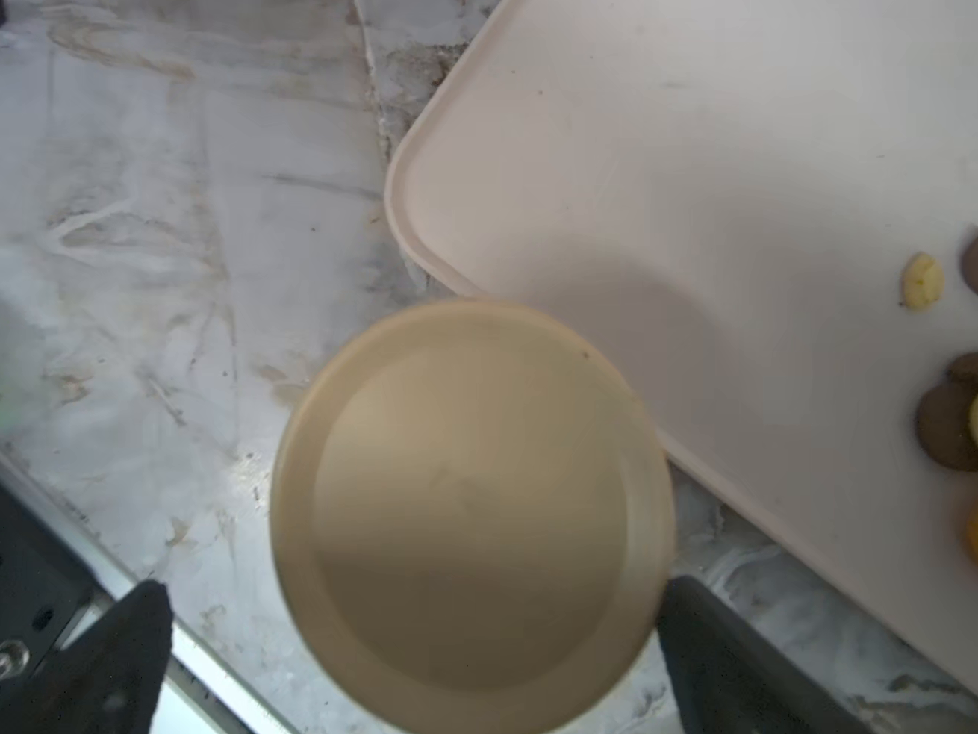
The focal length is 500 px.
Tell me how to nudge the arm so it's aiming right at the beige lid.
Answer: 1.0 centimeters to the right / 1.3 centimeters up
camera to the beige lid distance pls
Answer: 9.9 centimeters
